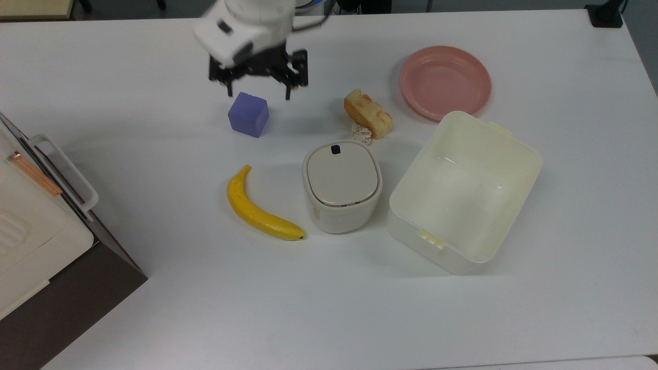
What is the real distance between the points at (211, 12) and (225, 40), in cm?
4.2
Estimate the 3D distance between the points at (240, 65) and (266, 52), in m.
0.077
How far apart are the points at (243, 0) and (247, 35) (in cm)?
4.0
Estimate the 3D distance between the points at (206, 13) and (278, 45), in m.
0.101
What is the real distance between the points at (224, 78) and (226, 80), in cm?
0.5
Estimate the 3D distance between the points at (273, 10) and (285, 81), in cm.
17.8
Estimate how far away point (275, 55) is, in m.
0.625
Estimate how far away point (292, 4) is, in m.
0.558
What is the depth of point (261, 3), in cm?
52.5
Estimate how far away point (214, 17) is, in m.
0.554
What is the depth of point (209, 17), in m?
0.554
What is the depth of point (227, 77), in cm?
69.6
